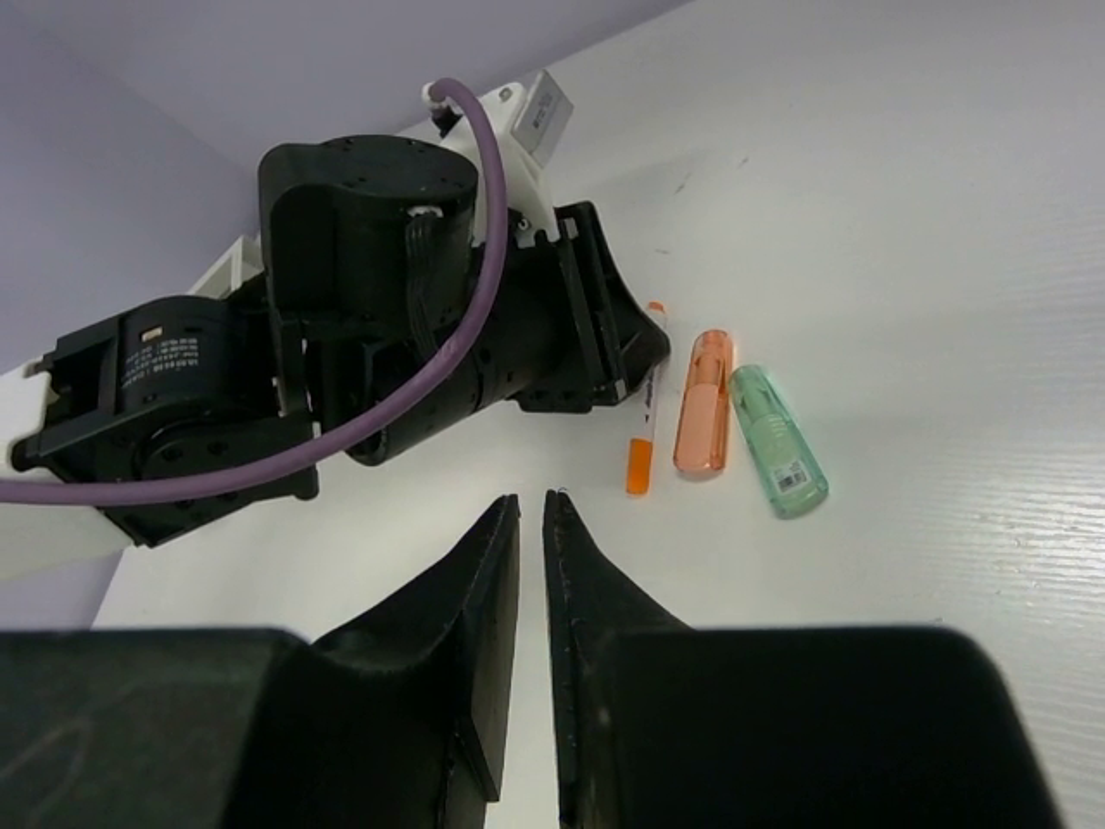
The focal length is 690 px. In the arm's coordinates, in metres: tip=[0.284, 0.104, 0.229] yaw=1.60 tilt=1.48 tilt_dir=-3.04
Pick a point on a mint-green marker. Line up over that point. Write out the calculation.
Mint-green marker: at (791, 479)
Going straight down, the gripper lands at: (829, 676)
Gap right in the image ≈ 0.006 m (as if seen from straight overhead; perspective puts the point's pixel left of the landing spot)
Gap up in the image ≈ 0.085 m
Image right, in the arm's axes = (cos(yaw), sin(yaw)) = (cos(1.60), sin(1.60)) = (-0.029, 1.000)
Image up, in the arm's axes = (-sin(yaw), cos(yaw)) = (-1.000, -0.029)
Move = gap right * image right + gap up * image up = 0.006 * (-0.029, 1.000) + 0.085 * (-1.000, -0.029) = (-0.085, 0.004) m
Goal = tip + move = (0.284, 0.104) + (-0.085, 0.004) = (0.199, 0.108) m
Distance to move = sqrt((-0.085)^2 + 0.004^2) = 0.085 m
Lined up before moving (within 0.02 m)? 0.085 >= 0.02, so no
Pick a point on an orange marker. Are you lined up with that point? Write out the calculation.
Orange marker: at (639, 474)
Going straight down, the gripper lands at: (829, 676)
Gap right in the image ≈ -0.078 m
Gap up in the image ≈ 0.118 m
Image right, in the arm's axes = (cos(yaw), sin(yaw)) = (cos(1.60), sin(1.60)) = (-0.029, 1.000)
Image up, in the arm's axes = (-sin(yaw), cos(yaw)) = (-1.000, -0.029)
Move = gap right * image right + gap up * image up = -0.078 * (-0.029, 1.000) + 0.118 * (-1.000, -0.029) = (-0.116, -0.081) m
Goal = tip + move = (0.284, 0.104) + (-0.116, -0.081) = (0.168, 0.023) m
Distance to move = sqrt((-0.116)^2 + (-0.081)^2) = 0.141 m
Lined up (within 0.02 m)? 0.141 >= 0.02, so no
